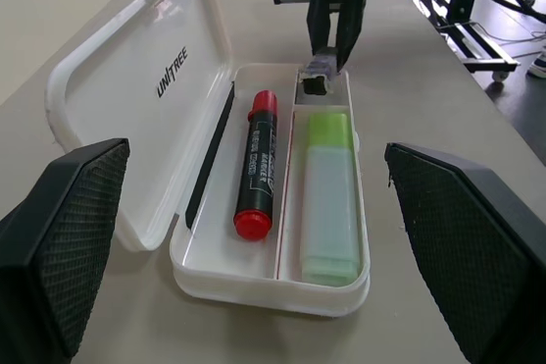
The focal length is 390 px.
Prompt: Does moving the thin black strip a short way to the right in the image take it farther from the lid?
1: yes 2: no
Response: 2: no

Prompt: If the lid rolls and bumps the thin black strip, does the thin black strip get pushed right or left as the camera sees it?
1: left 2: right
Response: 1: left

